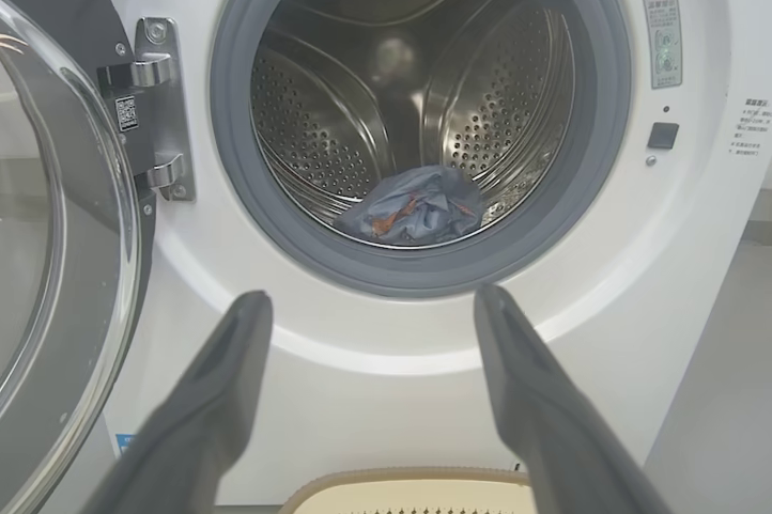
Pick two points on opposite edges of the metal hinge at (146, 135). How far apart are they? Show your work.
Actual size: about 11.3 cm
Endpoints: (134, 36), (154, 190)
Apparent size = sqrt((154 - 134)^2 + (190 - 36)^2) = 155 px
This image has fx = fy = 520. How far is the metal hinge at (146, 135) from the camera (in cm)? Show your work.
Distance = focal length * actual size / apparent size = 520 * 11.3 / 155 = 37.9 cm
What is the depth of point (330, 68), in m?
0.742
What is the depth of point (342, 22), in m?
0.714
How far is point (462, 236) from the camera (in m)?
0.542
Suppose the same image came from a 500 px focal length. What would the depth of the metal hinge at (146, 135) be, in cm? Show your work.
Distance = focal length * actual size / apparent size = 500 * 11.3 / 155 = 36.5 cm
